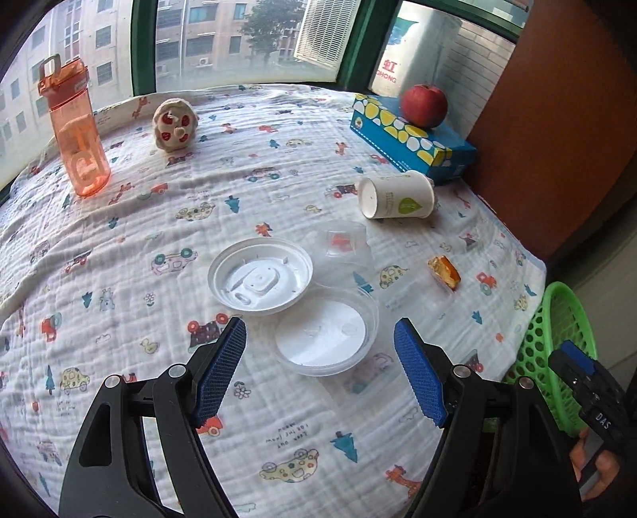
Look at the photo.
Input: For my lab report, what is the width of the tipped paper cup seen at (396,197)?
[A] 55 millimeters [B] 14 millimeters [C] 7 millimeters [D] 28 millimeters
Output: [A] 55 millimeters
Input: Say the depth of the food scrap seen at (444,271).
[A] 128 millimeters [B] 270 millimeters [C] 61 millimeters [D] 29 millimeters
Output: [B] 270 millimeters
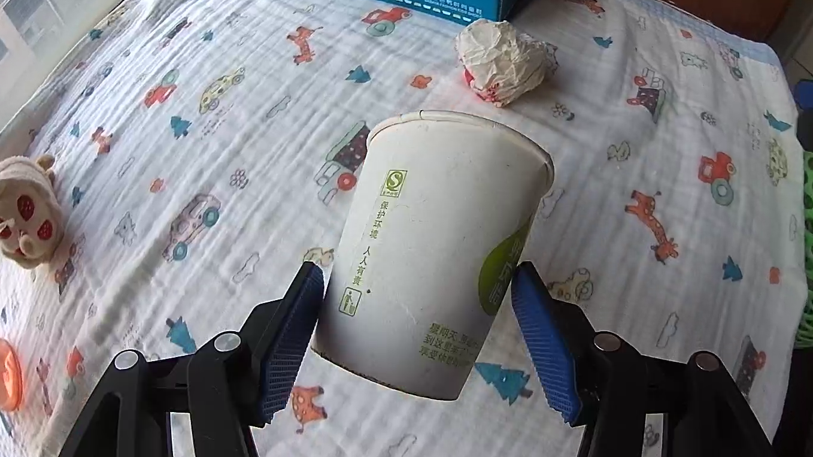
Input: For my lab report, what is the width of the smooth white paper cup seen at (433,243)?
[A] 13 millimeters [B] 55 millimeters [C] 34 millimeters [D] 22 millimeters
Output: [B] 55 millimeters
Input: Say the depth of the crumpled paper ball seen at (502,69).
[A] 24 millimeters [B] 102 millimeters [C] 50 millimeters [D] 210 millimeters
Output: [D] 210 millimeters
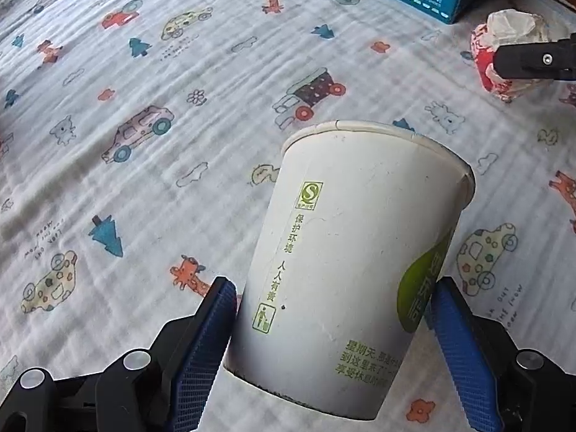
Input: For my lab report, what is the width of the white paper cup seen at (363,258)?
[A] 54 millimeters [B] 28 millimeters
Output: [A] 54 millimeters
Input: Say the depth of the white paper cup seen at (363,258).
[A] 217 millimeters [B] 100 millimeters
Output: [B] 100 millimeters
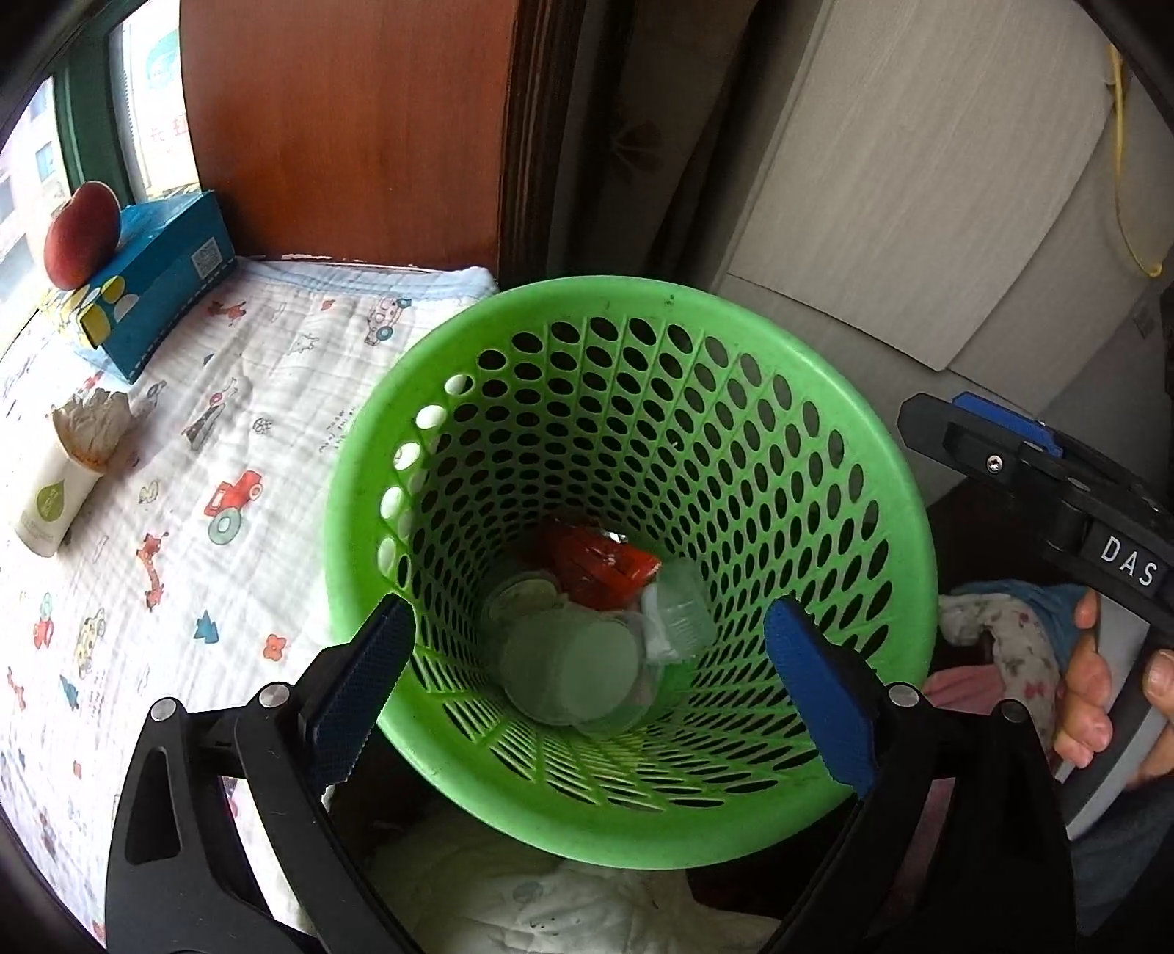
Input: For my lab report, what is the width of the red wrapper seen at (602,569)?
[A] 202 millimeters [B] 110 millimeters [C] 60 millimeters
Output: [C] 60 millimeters
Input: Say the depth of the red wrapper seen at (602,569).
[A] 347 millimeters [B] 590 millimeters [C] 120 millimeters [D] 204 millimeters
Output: [A] 347 millimeters
